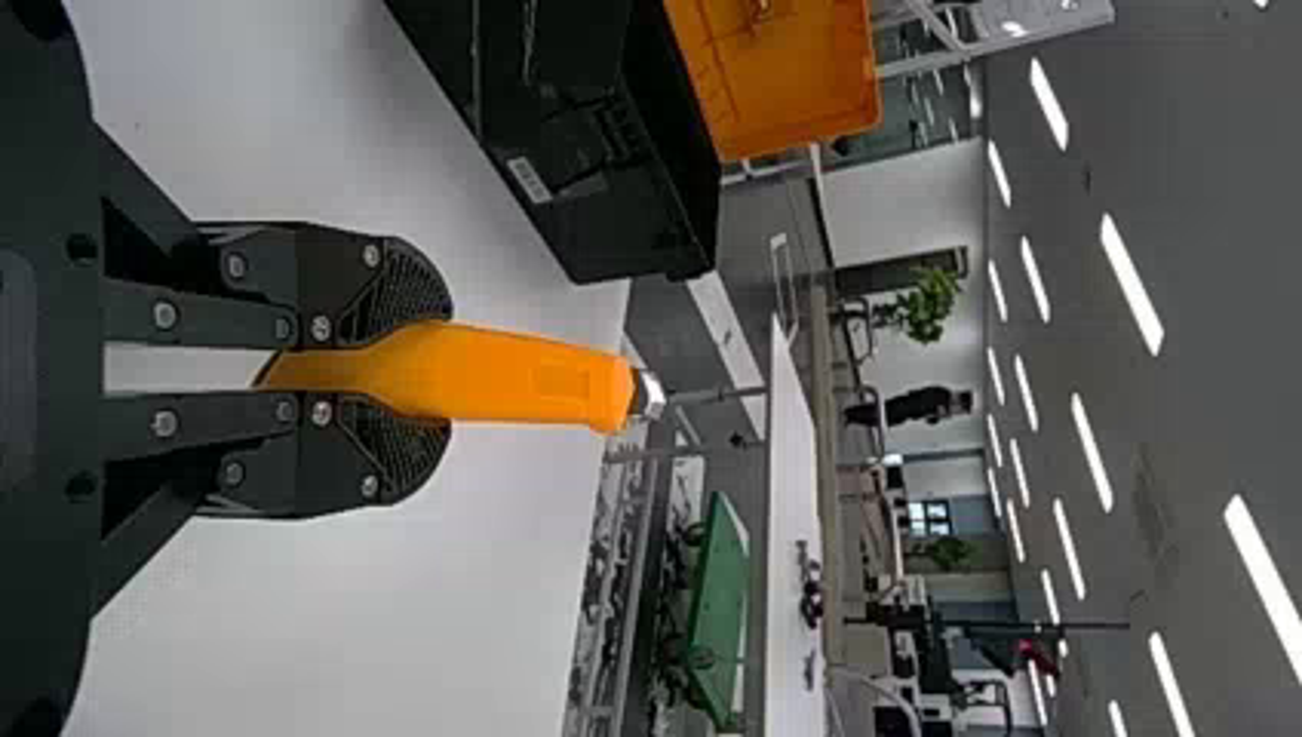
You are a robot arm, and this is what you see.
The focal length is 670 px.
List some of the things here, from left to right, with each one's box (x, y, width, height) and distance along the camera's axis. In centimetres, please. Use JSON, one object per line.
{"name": "white table", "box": [71, 0, 555, 737], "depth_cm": 45.1}
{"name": "orange plastic bin", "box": [663, 0, 218, 160], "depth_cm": 70.1}
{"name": "white table", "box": [765, 319, 61, 418], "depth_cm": 134.7}
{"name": "green potted plant", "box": [909, 534, 67, 40], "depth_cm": 1081.7}

